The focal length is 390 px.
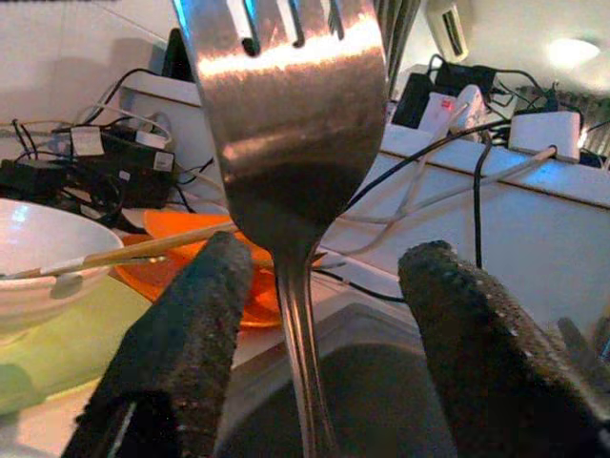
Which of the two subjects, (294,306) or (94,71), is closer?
(294,306)

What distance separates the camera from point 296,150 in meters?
0.095

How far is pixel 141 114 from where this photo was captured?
79.5 centimetres

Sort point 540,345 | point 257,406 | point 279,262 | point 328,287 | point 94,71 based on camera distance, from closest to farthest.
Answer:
1. point 540,345
2. point 279,262
3. point 257,406
4. point 328,287
5. point 94,71

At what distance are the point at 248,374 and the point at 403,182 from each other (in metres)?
0.329

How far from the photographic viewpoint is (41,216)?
31.0cm

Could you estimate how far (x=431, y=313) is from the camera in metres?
0.086

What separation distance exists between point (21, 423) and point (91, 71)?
71.8 cm

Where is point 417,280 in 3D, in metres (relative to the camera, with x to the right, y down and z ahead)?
(0.029, 0.014, 0.098)

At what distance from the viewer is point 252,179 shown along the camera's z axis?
0.308ft

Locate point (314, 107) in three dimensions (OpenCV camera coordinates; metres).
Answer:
(0.002, -0.029, 0.093)

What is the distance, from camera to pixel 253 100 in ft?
0.288

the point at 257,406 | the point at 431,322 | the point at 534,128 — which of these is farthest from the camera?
the point at 534,128

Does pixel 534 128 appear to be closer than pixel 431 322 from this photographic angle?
No

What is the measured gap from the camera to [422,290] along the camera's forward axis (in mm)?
93

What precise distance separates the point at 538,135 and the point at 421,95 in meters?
0.192

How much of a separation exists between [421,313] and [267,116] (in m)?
0.060

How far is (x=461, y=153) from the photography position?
18.58 inches

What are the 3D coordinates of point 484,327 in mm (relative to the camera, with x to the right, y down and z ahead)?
(32, 18, 67)

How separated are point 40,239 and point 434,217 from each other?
1.403 ft

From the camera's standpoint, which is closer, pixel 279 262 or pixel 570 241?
pixel 279 262

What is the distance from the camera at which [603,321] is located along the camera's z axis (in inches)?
15.89

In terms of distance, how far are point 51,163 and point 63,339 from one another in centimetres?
33.5
